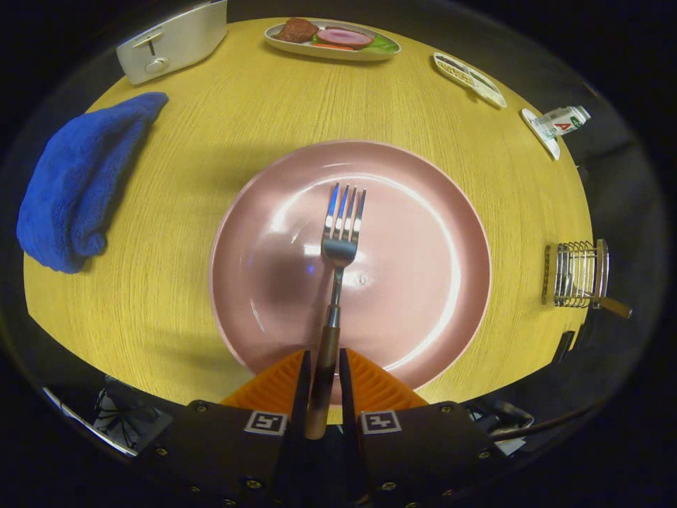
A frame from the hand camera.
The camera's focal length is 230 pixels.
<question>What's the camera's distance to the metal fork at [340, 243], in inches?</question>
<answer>6.1 in</answer>
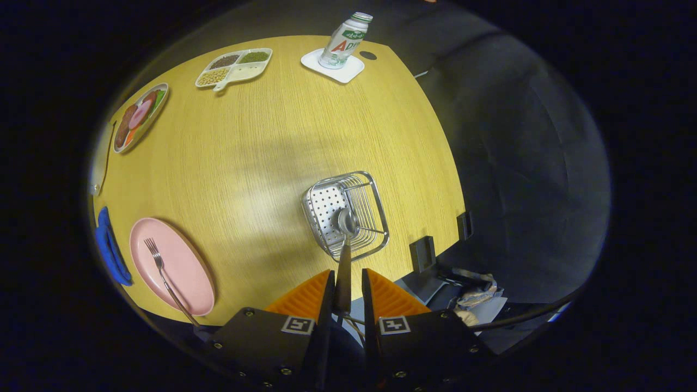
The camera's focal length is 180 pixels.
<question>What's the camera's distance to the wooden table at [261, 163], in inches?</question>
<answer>9.4 in</answer>
